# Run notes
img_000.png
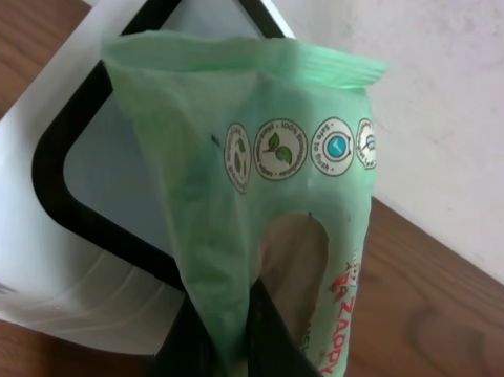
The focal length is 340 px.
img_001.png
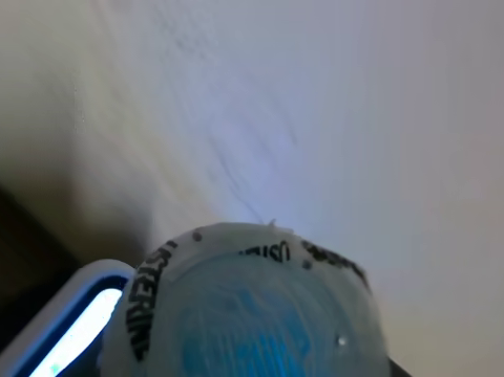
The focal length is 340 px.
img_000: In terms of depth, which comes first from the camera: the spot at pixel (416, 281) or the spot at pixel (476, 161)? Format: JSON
{"answer": "spot at pixel (476, 161)"}
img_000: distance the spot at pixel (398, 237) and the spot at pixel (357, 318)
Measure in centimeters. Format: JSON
{"answer_cm": 9.2}
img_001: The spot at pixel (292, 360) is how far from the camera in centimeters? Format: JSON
{"answer_cm": 6.6}
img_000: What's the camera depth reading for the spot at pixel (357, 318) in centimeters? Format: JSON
{"answer_cm": 23.9}
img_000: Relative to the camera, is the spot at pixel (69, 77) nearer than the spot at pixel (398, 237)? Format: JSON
{"answer": true}
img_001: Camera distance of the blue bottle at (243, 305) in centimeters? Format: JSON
{"answer_cm": 6.8}
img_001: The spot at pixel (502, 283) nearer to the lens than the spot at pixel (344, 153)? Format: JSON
{"answer": false}
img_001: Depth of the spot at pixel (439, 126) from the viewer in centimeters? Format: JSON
{"answer_cm": 17.1}
